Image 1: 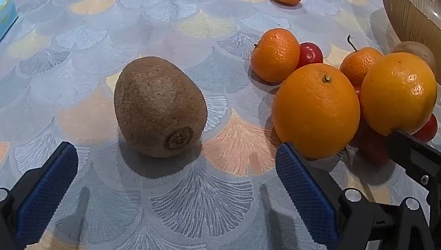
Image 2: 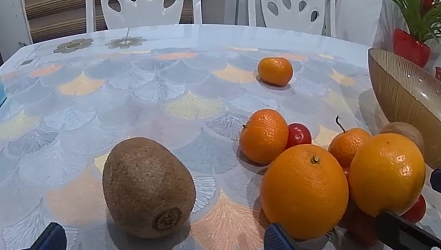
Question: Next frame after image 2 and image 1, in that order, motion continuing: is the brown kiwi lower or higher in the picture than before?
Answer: Higher

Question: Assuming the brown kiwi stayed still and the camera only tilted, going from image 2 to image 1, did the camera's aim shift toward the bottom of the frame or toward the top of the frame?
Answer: Toward the bottom of the frame

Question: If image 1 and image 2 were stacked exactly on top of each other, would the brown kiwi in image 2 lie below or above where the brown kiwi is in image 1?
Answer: Below

